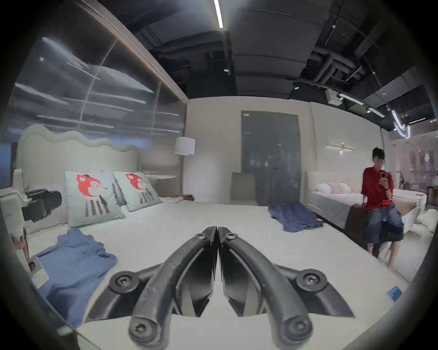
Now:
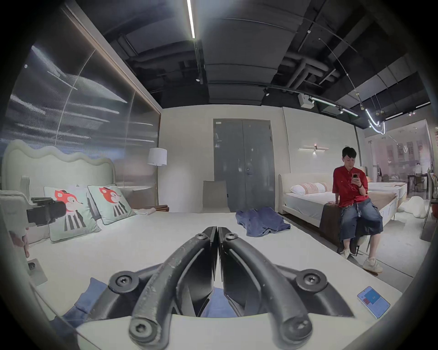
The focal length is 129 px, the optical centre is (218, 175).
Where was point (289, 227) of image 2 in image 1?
[321, 225]
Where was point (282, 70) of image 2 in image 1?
[309, 64]
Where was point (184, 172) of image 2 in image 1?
[210, 163]
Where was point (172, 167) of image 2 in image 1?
[198, 158]
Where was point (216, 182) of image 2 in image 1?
[245, 174]
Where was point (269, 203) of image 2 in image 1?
[296, 200]
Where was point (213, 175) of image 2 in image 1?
[239, 168]
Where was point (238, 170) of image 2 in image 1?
[264, 164]
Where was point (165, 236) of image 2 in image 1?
[197, 226]
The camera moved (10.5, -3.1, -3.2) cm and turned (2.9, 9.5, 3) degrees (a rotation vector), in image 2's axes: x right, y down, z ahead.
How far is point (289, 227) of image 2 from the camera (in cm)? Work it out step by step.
Match in image 1: (321, 225)
Lens distortion: too large to triangulate
Estimated depth ~ 74.8 cm
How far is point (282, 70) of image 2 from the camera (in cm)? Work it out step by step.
Match in image 1: (309, 64)
Lens distortion: too large to triangulate
Estimated depth ~ 240.2 cm
